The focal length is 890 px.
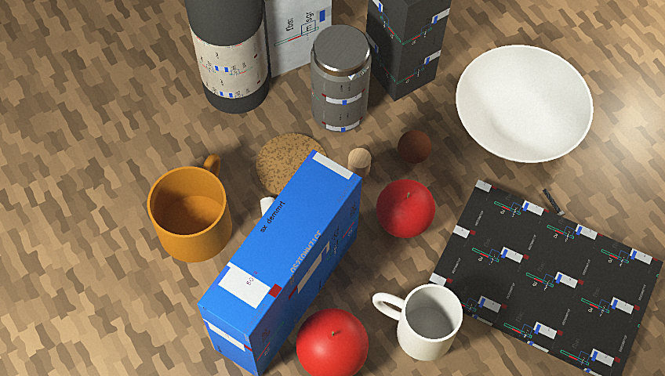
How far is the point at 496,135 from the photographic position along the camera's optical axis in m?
1.168

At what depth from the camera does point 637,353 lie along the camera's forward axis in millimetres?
1049

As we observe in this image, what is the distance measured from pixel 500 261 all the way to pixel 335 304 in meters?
0.207

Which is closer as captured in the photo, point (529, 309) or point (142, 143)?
point (529, 309)

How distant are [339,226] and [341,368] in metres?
0.155

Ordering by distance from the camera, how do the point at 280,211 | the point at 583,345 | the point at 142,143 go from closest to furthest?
the point at 280,211 → the point at 583,345 → the point at 142,143

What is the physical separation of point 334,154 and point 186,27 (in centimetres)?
28.6

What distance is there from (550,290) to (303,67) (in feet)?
1.442

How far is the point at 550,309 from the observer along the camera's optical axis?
1058 millimetres

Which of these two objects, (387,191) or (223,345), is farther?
(387,191)

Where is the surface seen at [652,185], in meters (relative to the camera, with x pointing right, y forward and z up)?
(0.409, 1.145, 0.004)

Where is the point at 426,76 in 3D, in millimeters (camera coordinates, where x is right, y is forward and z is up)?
(125, 1187, 148)

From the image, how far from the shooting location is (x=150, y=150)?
115.8cm

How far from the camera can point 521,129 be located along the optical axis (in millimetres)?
1173

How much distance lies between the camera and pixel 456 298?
992mm

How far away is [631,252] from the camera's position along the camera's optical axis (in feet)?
3.580

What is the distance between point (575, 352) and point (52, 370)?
605 millimetres

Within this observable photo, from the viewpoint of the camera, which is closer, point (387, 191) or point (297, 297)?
point (297, 297)

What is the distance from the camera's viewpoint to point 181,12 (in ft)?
4.113

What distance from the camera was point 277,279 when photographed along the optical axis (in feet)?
2.968

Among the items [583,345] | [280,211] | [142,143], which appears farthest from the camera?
[142,143]

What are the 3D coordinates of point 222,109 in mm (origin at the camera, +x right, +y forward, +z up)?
(-145, 1178, 104)

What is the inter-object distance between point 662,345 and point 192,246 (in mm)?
564
